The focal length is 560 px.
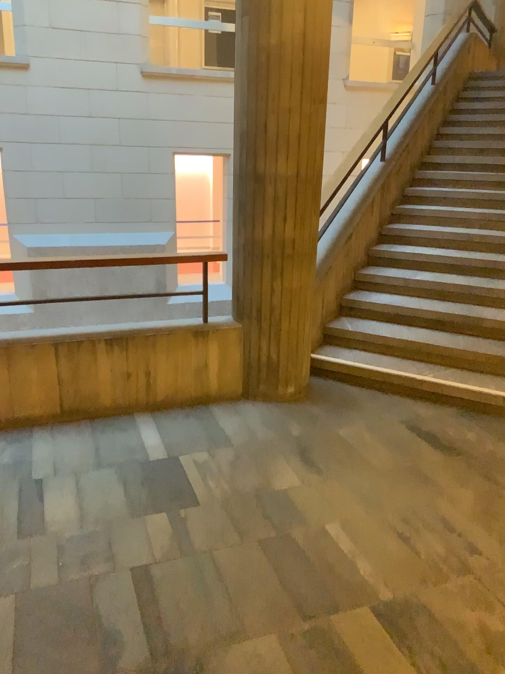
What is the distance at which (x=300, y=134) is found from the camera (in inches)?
123

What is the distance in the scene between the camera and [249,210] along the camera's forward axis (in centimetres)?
327

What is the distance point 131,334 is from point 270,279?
90 centimetres

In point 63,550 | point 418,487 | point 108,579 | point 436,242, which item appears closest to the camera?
point 108,579

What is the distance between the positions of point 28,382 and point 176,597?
169 centimetres

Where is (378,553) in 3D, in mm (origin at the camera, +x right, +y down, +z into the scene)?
(508, 890, 2234)

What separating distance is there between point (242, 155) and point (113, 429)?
5.65 feet

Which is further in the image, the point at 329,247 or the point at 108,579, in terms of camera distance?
the point at 329,247

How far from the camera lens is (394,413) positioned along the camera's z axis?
347 cm

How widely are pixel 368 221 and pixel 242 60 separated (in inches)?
83.6

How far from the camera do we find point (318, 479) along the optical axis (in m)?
2.74

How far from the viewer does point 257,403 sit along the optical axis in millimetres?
3592

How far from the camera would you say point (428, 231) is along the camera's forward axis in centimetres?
495

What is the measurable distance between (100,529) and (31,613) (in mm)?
461

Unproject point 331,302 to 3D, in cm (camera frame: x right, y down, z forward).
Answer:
(63, -21, 441)

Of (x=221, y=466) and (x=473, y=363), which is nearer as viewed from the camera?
(x=221, y=466)

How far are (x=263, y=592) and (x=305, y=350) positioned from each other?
1.80 metres

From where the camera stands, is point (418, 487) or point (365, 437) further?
point (365, 437)

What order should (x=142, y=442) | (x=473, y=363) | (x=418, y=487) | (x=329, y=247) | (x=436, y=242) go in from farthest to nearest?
(x=436, y=242), (x=329, y=247), (x=473, y=363), (x=142, y=442), (x=418, y=487)

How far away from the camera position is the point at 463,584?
2084 mm

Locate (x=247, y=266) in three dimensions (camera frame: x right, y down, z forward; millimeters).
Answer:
(-25, -383, 3371)

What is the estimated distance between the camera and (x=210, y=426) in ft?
10.7

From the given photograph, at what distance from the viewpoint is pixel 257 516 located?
2443mm
